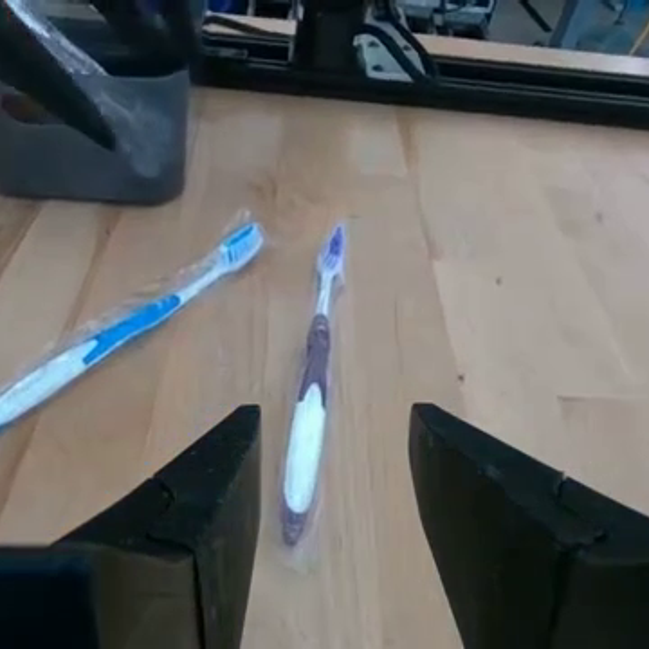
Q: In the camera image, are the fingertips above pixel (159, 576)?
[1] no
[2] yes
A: 2
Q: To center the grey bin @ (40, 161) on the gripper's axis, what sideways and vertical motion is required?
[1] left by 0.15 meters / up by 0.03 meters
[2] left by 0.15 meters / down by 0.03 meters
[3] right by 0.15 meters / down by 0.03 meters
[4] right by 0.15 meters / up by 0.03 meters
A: 1
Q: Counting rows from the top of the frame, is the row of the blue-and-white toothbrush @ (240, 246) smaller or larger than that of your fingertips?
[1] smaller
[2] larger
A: 1
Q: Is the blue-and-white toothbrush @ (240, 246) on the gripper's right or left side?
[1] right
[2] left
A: 2
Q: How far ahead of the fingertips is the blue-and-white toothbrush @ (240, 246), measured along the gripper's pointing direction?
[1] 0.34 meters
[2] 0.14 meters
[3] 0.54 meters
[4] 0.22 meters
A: 4
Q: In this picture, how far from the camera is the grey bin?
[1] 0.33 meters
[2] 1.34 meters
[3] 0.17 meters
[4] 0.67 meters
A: 1
